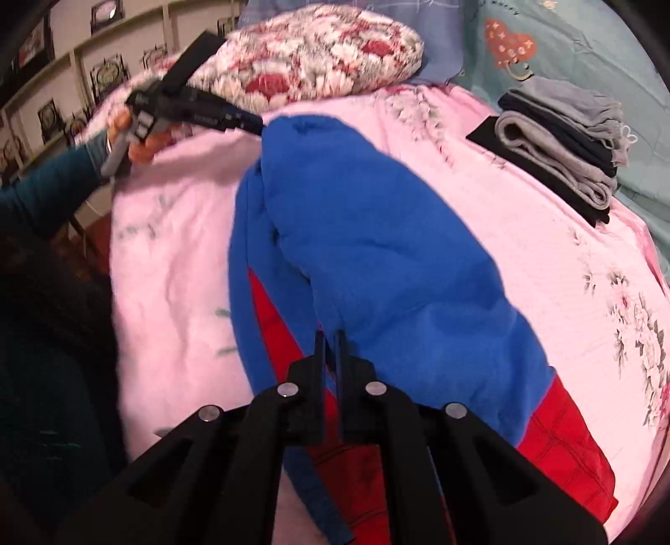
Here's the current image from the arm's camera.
Relative to the camera, the pants located at (376, 235) sits at a depth of 18 cm.
The z-distance from the camera to pixel (137, 297) is 18 cm.
Pixel (404, 364) appears at a camera distance of 13 cm.
From the lens, pixel (280, 360) is about 16 cm away.
The actual distance between pixel (348, 115) and the pants located at (376, 235) is close to 35 cm.
From the viewpoint of this photo, pixel (311, 227) is 19 cm away.
Measured point to point, pixel (137, 297) and pixel (226, 321) are 9 cm apart.
The actual distance between pixel (280, 360) and pixel (429, 259) is close to 12 cm.
